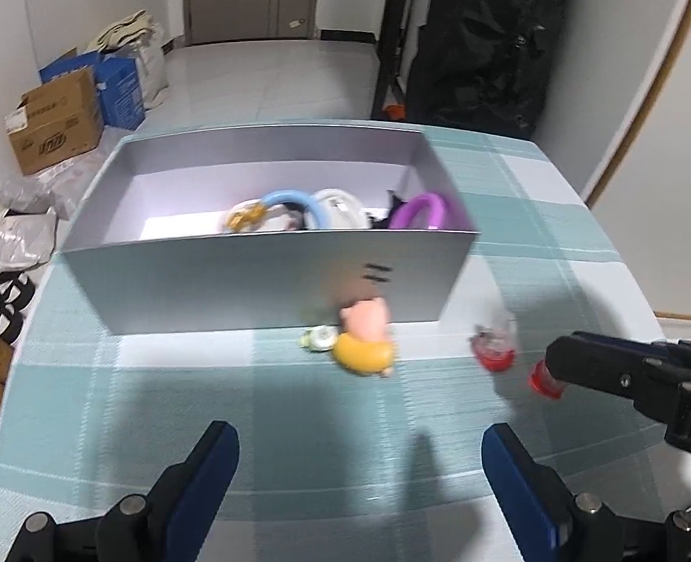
how far behind the surface at <270, 234>, depth-wise, is the surface at <349, 67>? -> approx. 1.549 m
How far from the camera would you say the black backpack at <491, 32> is? -> approx. 0.373 m
Would you say the grey open box at <268, 279> lies more than 0.2 m from where the camera is? -> nope
Please determine how far apart the surface at <502, 169> and the grey open box at <268, 279> are. -> approx. 0.261 m
Are the camera and the surface at <502, 169> separated by more than 0.15 m? -> yep
Work out how far the surface at <270, 234> is from the black backpack at <491, 32>. -> approx. 0.444 m
How far away from the viewer does the surface at <459, 514> sit? -> approx. 0.127 m
does the surface at <624, 406> sit further than 0.09 m away from the lens -> yep
